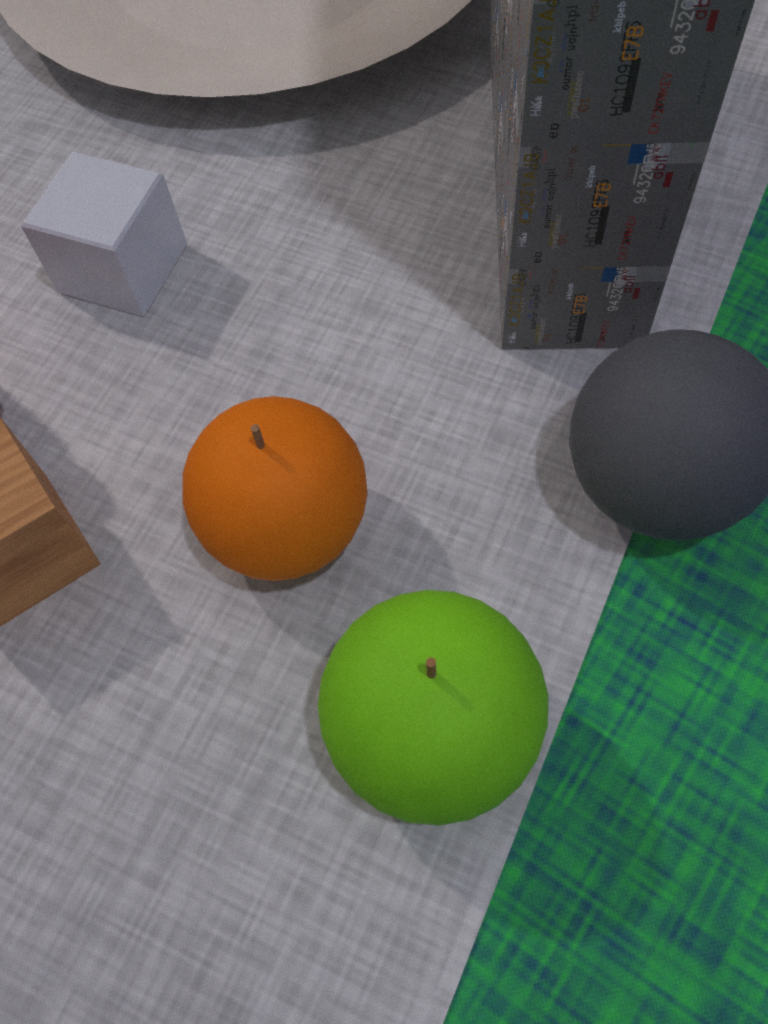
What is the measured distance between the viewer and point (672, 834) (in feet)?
0.922

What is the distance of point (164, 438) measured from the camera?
0.352m

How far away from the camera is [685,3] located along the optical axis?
0.761 feet

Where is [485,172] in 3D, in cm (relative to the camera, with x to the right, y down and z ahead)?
(4.3, -14.4, 40.2)

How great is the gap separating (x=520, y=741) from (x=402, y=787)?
0.033m

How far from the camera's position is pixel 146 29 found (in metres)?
0.449

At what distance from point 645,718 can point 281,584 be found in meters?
0.126

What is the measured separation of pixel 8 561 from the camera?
0.297 m

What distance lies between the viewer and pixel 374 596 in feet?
1.046

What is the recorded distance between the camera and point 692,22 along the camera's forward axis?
23.6cm

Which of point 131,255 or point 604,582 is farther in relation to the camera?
point 131,255

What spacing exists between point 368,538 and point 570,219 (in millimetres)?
124

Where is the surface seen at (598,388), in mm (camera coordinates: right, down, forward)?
(65, -38, 288)

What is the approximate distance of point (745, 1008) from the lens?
0.853 feet

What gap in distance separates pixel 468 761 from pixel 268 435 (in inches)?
4.42

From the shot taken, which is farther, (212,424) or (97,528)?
(97,528)

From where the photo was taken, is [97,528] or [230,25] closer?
[97,528]

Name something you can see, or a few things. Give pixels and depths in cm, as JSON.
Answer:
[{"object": "ball", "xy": [674, 435], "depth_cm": 27.0}]
